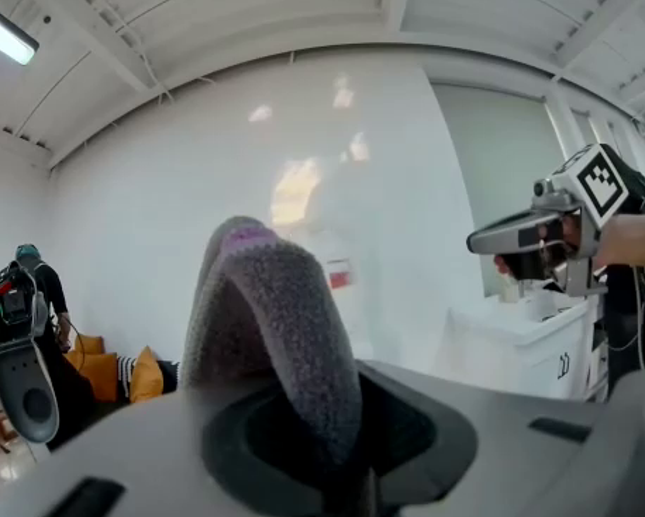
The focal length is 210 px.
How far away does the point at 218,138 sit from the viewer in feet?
4.279

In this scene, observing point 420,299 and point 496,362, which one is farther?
point 420,299

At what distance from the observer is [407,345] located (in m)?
1.112

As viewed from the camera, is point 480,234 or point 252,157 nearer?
point 480,234

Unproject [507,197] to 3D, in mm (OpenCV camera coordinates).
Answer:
(1423, -471, 1273)

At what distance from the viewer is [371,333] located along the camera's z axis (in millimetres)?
1137

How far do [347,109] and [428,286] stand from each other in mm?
1243

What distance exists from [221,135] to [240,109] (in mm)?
243

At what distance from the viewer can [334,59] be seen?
1.262 meters

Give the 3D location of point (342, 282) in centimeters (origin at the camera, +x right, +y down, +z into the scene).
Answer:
(7.6, 9.0, 78.6)

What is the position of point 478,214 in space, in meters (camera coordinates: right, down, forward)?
(1.107, -0.314, 1.282)

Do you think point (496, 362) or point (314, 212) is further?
point (314, 212)

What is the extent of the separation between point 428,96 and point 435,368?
1.824 metres

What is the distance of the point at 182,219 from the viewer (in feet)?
4.254

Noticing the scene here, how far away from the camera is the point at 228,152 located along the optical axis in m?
1.288

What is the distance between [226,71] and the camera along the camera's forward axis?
1.349 meters

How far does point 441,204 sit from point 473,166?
0.589 m

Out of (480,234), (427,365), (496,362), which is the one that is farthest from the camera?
(427,365)

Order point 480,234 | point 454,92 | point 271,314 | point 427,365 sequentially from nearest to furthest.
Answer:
point 271,314, point 480,234, point 427,365, point 454,92

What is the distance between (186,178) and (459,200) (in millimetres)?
1813

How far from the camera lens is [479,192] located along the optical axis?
129.2 cm

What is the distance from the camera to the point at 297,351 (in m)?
0.072

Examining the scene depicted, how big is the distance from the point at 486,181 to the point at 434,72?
1.019 meters
